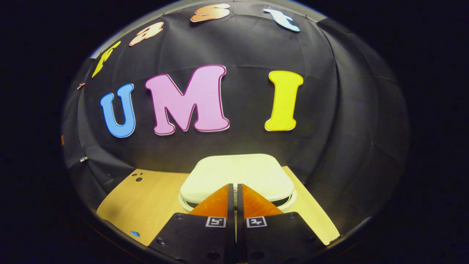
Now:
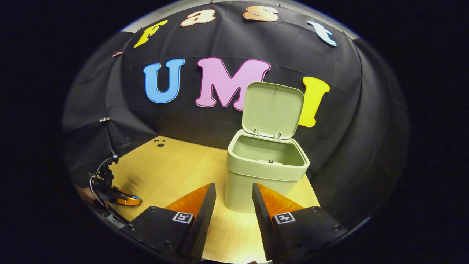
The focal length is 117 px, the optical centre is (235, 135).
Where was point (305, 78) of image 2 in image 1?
[271, 74]
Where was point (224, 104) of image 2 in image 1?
[184, 128]
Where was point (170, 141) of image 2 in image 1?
[148, 173]
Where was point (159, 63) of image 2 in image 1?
[112, 93]
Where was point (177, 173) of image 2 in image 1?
[162, 210]
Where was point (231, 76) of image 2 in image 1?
[182, 93]
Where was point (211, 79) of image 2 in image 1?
[162, 101]
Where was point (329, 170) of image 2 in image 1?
[325, 167]
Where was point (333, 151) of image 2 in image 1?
[324, 146]
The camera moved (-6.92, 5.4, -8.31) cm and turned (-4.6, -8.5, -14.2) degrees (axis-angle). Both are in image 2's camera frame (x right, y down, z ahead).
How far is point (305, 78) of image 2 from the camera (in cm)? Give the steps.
Match in image 1: (271, 74)
Lens distortion: too large to triangulate
Depth ≈ 40.9 cm
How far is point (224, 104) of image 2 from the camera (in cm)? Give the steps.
Match in image 1: (184, 128)
Lens distortion: too large to triangulate
Depth ≈ 56.2 cm
